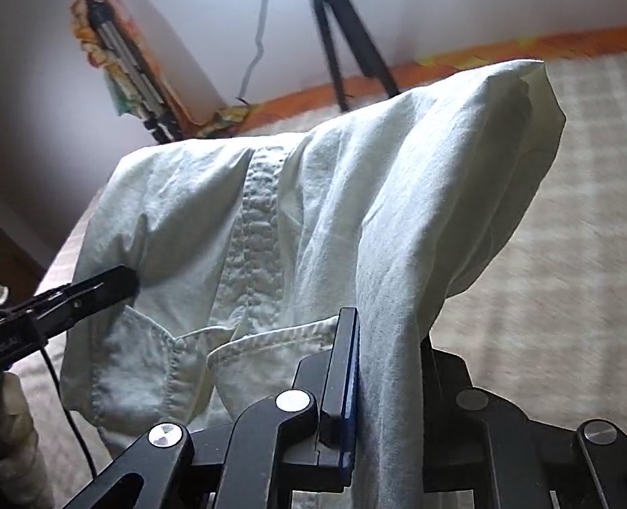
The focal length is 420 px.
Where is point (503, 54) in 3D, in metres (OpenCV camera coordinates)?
(0.218, -0.233, 0.410)

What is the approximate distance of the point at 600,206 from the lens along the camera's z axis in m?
0.239

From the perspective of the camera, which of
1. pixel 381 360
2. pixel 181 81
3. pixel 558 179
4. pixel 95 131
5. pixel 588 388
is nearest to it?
pixel 381 360

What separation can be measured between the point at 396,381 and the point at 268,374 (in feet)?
0.258

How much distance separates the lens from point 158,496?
0.193 ft

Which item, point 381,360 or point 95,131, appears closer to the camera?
point 381,360

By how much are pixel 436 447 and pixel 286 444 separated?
0.029 m

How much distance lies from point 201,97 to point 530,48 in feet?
1.711

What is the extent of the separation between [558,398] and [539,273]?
84 millimetres

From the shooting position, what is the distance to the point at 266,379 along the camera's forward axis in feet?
0.494

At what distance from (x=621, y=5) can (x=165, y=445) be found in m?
0.555

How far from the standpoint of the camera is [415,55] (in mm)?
492

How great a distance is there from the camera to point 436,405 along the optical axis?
0.266 feet

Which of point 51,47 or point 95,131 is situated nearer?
point 51,47

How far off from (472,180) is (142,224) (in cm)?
19.3

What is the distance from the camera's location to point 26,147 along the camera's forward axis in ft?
3.428

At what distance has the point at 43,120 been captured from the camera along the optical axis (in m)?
0.897

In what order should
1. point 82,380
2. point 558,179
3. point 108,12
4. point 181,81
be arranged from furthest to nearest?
point 181,81, point 108,12, point 558,179, point 82,380

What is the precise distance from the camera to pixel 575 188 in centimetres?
25.7

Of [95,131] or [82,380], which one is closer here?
[82,380]

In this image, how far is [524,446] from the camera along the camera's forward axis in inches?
2.46

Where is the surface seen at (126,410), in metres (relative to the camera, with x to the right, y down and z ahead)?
(-0.106, 0.087, 0.205)

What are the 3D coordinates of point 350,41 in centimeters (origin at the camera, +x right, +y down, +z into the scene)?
(3.5, -23.9, 42.5)
